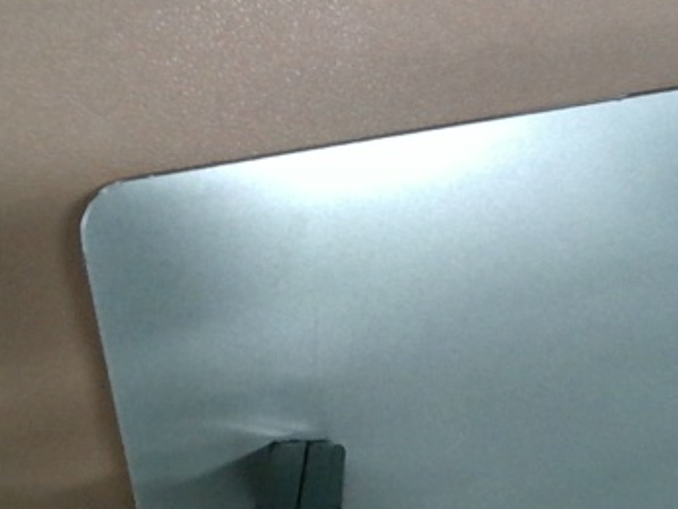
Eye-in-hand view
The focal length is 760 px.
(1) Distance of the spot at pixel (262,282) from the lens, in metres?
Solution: Depth: 0.158 m.
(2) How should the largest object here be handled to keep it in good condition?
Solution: Hold it gently by its edges so that its smooth face doesn't get scratched.
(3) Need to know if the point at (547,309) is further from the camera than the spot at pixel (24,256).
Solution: yes
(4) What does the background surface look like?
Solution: It is a plain brown surface with a slight sheen near the top.
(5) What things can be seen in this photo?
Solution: A silvery panel and dark gripper fingers
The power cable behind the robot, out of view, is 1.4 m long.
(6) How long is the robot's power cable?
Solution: 1.4 m
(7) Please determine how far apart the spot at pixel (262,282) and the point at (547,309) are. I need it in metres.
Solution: I'd say 0.068 m.
